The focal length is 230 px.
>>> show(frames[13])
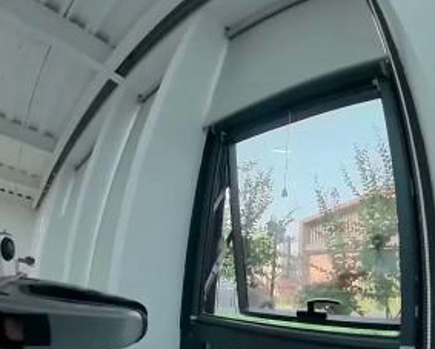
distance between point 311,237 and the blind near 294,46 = 0.736 meters
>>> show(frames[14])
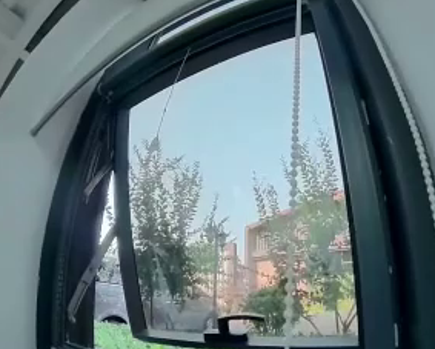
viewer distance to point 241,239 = 0.509 meters
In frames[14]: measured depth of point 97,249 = 0.651 meters
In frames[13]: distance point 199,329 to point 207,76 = 1.069 meters
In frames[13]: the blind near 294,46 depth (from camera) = 0.880 meters
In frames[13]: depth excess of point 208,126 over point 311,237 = 0.296 meters
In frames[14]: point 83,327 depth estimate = 0.521 meters
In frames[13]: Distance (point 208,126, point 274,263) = 0.625 meters
